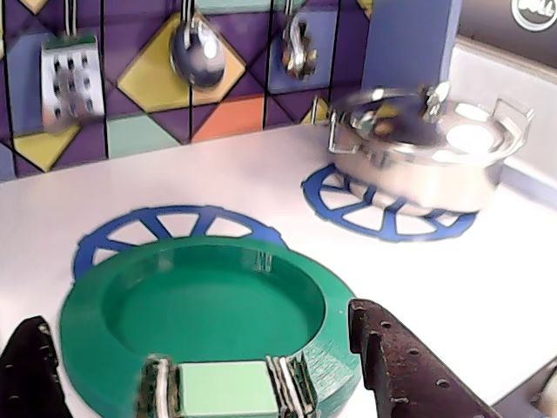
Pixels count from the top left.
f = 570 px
- Is the white counter at pixel <261, 187> less than 0.2 meters away from where the picture was taken? Answer yes or no. Answer 'NOT_FOUND' if you can't see it.
- No
- what is distance between the point at <345, 230> and the point at <433, 141>
[meters] Use a full sentence.
- In the real scene, the point at <345, 230> and the point at <433, 141> are separated by 0.067 meters, point to point.
